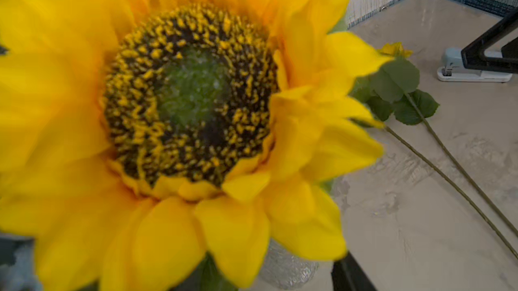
is the gripped sunflower near (161,126) left of the jaws Answer: yes
Gripper-frame vertical error to the gripped sunflower near (161,126)? Answer: 5.3 cm up
